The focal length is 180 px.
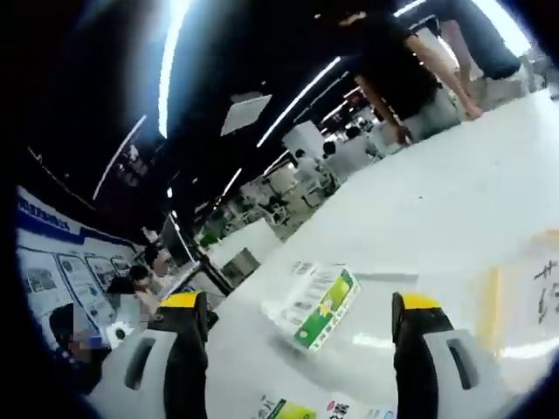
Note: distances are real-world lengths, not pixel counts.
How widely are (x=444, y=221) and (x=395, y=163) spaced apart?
509mm

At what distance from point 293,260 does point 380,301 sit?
328 millimetres

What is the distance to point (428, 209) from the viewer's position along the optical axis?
296 millimetres

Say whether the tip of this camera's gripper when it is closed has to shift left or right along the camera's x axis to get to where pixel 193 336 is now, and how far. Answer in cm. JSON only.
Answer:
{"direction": "left", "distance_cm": 5.6}

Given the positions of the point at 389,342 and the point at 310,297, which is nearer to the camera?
the point at 389,342

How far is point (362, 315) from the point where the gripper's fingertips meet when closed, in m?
0.14

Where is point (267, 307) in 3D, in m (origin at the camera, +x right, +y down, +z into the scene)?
(-0.039, 0.137, 0.240)

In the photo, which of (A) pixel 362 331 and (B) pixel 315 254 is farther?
(B) pixel 315 254

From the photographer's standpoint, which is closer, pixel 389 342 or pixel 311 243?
pixel 389 342

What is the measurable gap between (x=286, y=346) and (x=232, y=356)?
12.9cm

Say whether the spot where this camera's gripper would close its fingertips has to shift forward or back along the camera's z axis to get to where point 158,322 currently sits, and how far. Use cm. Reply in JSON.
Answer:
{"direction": "back", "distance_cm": 6.8}

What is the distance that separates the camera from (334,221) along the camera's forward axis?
582 millimetres

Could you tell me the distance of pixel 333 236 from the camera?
19.38 inches

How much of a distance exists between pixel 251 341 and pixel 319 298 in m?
0.18

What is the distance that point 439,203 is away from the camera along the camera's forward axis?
0.28 m

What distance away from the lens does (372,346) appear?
0.15 meters

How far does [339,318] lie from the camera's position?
0.731ft

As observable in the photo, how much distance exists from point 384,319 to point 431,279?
7.8 centimetres

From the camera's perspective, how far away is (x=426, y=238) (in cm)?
24.2

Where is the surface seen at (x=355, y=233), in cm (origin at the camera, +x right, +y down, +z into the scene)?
(14.6, 5.0, 42.4)

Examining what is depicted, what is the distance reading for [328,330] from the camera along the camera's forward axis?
21.0cm

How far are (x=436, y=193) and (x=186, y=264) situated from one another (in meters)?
0.92

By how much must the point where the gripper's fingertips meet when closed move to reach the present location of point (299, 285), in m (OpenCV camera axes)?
(-0.005, 0.052, 0.129)

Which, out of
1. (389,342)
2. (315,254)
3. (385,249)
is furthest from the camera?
(315,254)

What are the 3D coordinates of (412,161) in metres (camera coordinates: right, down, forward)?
(0.430, -0.188, 0.557)

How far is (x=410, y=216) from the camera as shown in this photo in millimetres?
323

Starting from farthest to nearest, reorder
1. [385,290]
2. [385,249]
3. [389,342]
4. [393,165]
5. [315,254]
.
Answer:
[393,165] → [315,254] → [385,249] → [385,290] → [389,342]
